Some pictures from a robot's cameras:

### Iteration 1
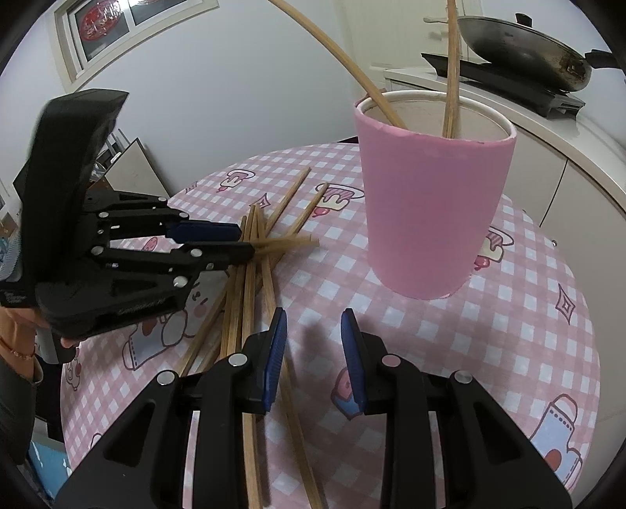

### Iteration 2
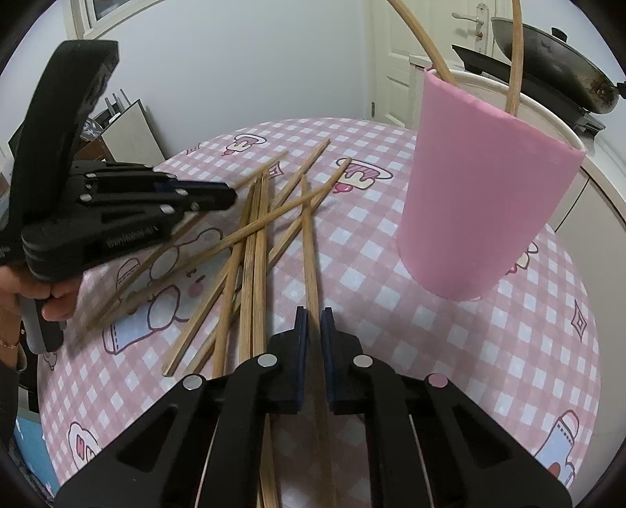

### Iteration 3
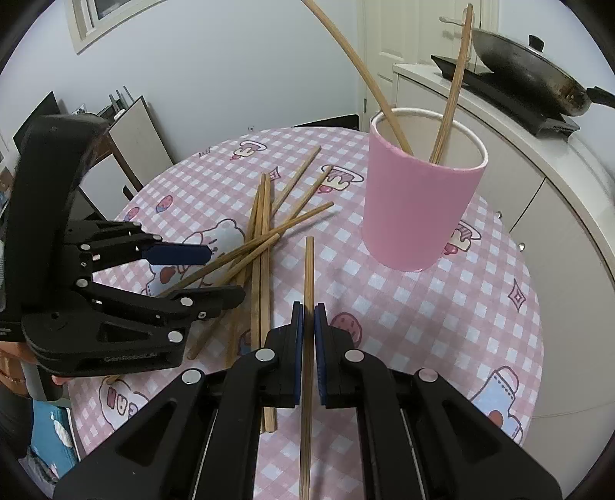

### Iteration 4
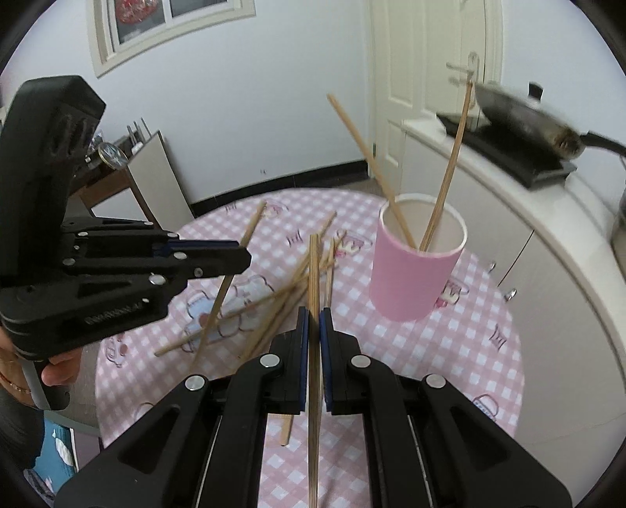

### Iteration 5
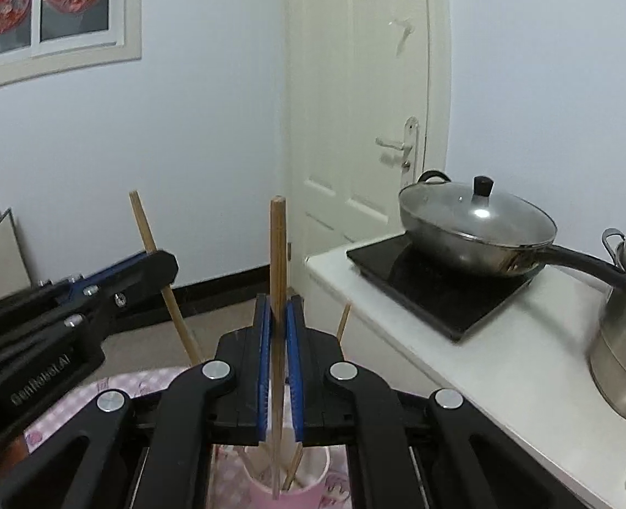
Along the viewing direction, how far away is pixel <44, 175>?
It's roughly 112.5 cm from the lens.
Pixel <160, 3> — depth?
Depth: 107.6 cm.
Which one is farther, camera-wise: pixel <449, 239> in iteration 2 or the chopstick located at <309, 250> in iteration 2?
The chopstick located at <309, 250> in iteration 2, by depth.
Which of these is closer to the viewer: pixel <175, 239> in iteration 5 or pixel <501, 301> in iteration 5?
That would be pixel <501, 301> in iteration 5.
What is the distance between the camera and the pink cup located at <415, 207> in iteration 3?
It's about 13.0 cm away.
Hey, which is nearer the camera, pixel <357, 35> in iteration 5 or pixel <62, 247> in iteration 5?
Pixel <357, 35> in iteration 5 is in front.
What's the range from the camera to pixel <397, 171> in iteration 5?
About 105.9 cm from the camera.
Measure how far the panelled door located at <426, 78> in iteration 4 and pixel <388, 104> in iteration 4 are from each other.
About 40.8 cm.
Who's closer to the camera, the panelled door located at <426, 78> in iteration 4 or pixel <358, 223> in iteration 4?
Pixel <358, 223> in iteration 4, by the look of it.
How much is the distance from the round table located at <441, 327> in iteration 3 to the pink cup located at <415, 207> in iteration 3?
~9.8 cm
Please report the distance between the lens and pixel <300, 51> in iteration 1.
Pixel <300, 51> in iteration 1 sits about 105.7 cm away.
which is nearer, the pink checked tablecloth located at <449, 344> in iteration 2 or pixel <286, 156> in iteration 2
Going with the pink checked tablecloth located at <449, 344> in iteration 2.
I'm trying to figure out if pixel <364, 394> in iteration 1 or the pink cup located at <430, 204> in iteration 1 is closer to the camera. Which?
Pixel <364, 394> in iteration 1, by the look of it.
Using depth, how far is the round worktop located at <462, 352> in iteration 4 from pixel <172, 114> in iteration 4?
It comes to 165.7 cm.
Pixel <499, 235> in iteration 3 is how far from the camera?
The camera is 19.5 cm from pixel <499, 235> in iteration 3.
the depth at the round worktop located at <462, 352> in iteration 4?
Looks like 20.5 cm.
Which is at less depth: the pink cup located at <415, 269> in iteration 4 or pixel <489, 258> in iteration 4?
The pink cup located at <415, 269> in iteration 4 is the nearer one.
